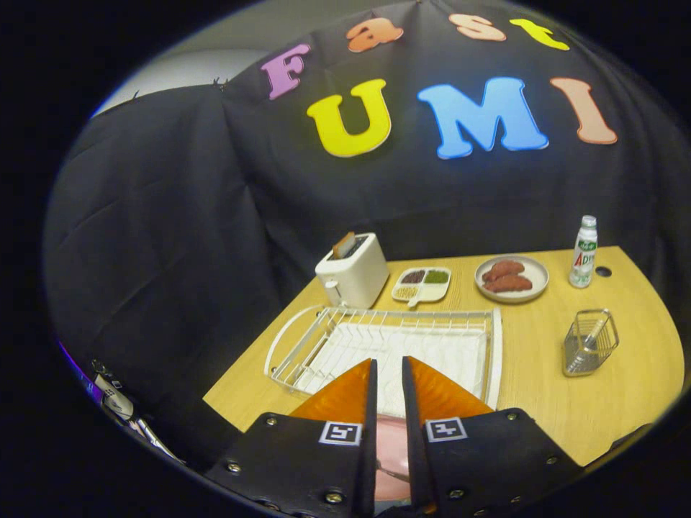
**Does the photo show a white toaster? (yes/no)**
yes

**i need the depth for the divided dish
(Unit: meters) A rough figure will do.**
~0.63 meters

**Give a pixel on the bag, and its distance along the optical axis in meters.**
I can't spot any bag.

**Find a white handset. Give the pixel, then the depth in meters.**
No white handset in view, so I can't say.

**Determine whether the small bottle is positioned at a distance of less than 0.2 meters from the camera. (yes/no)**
no

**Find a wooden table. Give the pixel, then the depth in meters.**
<540, 388>, 0.22 meters

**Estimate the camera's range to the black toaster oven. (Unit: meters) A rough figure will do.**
I can't find the black toaster oven in this picture.

